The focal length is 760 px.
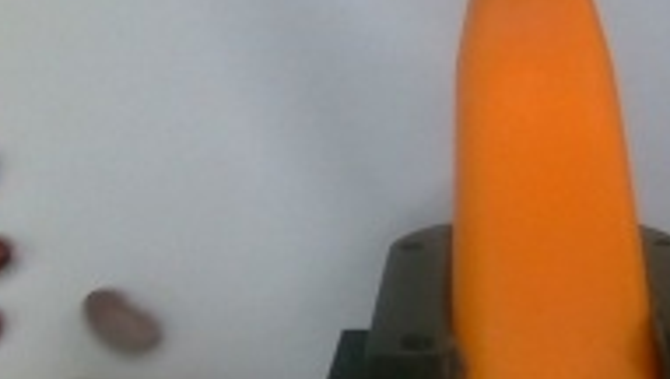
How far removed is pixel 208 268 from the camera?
0.521 feet

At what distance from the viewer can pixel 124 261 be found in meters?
0.160

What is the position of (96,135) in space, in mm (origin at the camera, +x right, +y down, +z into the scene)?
(-51, -11, 177)

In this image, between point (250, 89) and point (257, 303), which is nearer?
point (257, 303)

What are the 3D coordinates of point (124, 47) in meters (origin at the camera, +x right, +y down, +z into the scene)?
(-0.048, -0.033, 0.191)

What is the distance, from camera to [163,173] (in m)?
0.172

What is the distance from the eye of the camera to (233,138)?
17.7 centimetres

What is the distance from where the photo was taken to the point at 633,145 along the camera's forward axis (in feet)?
0.578

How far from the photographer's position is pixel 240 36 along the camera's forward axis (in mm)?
194

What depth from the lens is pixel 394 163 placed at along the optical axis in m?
0.173

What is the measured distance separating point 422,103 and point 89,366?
92 millimetres

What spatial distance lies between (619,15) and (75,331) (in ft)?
0.501

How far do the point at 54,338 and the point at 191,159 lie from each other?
0.152 feet

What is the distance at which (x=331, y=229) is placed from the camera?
0.164 m

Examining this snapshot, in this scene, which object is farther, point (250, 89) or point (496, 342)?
point (250, 89)

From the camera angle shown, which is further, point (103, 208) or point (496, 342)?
point (103, 208)

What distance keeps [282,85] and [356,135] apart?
2.2 cm

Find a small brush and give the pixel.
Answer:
[538, 89]
